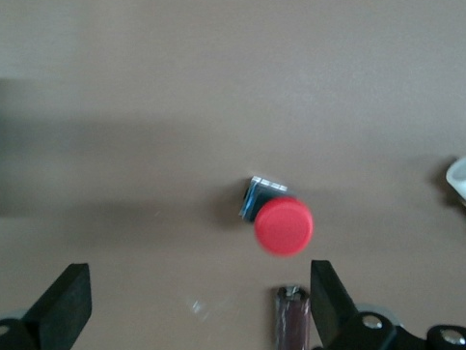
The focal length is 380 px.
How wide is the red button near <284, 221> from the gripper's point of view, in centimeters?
~3.7 centimeters

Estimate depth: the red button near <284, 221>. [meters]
~0.237 meters

